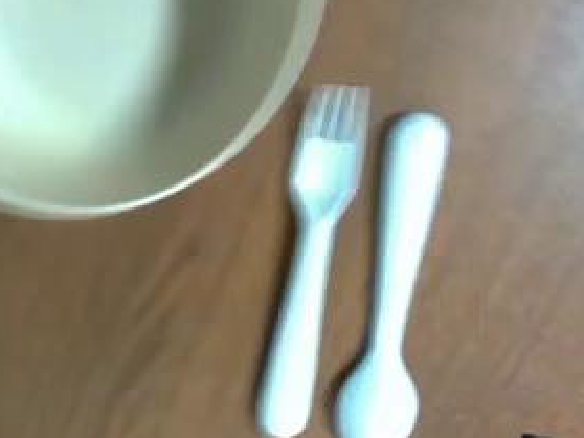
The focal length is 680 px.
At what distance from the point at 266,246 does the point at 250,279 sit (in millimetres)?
17

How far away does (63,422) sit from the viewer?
317 mm

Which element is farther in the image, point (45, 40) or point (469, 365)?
point (469, 365)

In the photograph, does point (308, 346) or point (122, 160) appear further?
point (308, 346)

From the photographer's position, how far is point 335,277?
31.1 centimetres

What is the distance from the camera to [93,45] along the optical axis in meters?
0.283

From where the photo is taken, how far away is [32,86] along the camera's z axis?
0.284 meters

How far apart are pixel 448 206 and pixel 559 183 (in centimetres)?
4.4

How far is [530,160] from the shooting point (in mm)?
306

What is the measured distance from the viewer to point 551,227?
312 mm

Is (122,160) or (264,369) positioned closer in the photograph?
(122,160)

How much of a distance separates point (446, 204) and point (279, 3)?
0.110 metres

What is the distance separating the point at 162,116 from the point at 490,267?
0.155m

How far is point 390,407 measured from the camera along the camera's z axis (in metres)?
0.316

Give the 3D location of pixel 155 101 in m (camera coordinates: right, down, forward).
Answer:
(-0.059, -0.051, 0.291)

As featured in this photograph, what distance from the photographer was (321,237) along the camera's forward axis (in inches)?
11.72

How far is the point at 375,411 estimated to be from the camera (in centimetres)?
31.6

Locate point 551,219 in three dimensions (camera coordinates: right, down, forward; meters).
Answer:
(0.106, 0.000, 0.312)

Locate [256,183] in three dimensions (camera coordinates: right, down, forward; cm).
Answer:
(-1.6, -1.5, 30.0)

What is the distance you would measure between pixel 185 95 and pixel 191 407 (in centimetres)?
14.6

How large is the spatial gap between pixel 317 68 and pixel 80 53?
10.1 centimetres
